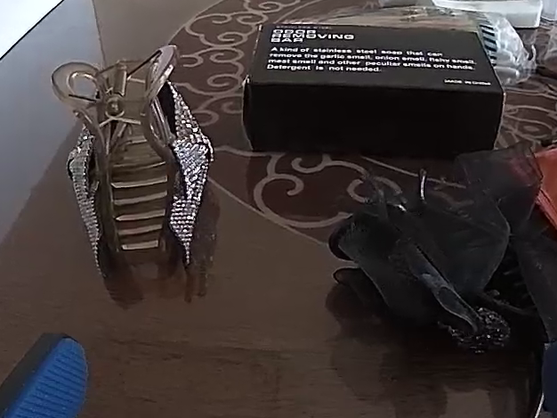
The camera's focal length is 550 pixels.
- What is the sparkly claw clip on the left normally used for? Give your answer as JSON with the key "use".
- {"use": "holding hair in place"}
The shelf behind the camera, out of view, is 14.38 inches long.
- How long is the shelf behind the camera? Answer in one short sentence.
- The shelf behind the camera is 14.38 inches long.
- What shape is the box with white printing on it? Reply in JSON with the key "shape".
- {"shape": "rectangular"}
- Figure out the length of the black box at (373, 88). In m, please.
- About 0.106 meters.
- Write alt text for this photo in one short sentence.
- A sparkly hair claw, a boxed odor removing bar and a black fabric bow lie on a glossy dark brown table.
